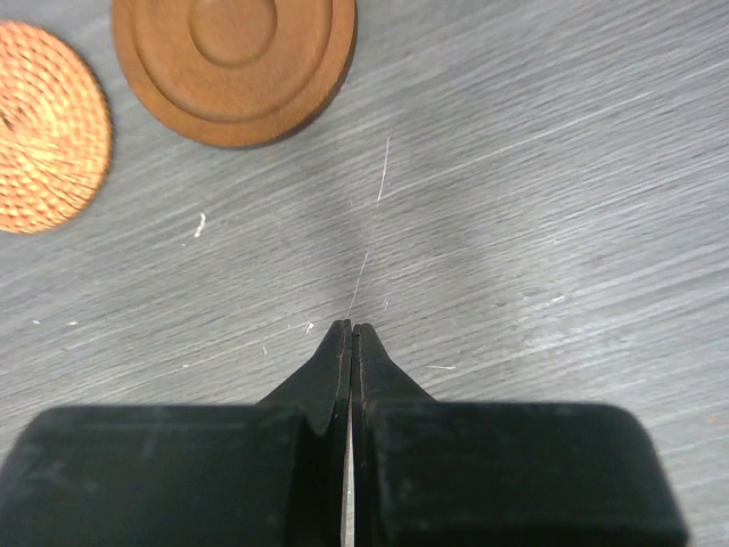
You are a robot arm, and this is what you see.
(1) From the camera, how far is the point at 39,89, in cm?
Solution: 21.3 centimetres.
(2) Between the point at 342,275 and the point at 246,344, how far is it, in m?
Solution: 0.060 metres.
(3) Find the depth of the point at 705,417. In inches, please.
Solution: 7.8 inches.
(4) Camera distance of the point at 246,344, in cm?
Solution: 22.1 centimetres.
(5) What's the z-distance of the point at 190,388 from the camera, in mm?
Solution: 228 millimetres.
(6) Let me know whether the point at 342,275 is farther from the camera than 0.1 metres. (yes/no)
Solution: Yes.
